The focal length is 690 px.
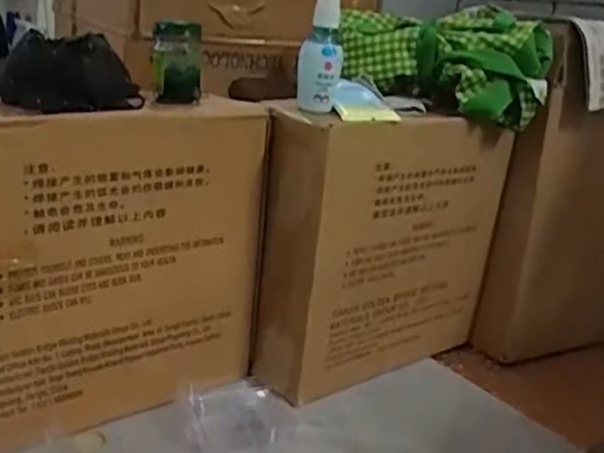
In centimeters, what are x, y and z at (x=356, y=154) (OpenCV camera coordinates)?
(4.8, -6.3, 61.2)

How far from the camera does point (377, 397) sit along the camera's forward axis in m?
0.71

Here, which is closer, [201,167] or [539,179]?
[201,167]

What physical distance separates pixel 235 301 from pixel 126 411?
0.14 metres

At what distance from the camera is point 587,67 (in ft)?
2.36

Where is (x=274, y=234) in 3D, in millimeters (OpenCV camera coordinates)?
(-25, 8, 644)

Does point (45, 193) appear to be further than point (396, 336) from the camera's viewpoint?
No

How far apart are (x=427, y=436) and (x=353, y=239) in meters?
0.19

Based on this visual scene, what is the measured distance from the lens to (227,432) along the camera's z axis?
592 mm

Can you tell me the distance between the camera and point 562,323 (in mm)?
859

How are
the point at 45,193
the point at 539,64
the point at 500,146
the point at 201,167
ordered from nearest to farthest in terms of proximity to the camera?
1. the point at 45,193
2. the point at 201,167
3. the point at 539,64
4. the point at 500,146

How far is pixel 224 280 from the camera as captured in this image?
0.65 metres

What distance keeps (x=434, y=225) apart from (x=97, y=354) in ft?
1.18

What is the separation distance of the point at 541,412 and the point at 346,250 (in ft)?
1.00

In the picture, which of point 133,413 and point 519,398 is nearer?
point 133,413

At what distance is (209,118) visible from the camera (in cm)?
59.1

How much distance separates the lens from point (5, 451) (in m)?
0.56

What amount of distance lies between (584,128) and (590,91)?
4.7cm

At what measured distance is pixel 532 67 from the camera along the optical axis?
2.284 feet

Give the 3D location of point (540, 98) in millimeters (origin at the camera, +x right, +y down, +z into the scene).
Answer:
(234, -126, 694)

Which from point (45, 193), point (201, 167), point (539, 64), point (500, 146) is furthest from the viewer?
point (500, 146)

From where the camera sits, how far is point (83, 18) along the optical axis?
101.8 centimetres

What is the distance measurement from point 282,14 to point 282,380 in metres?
0.46
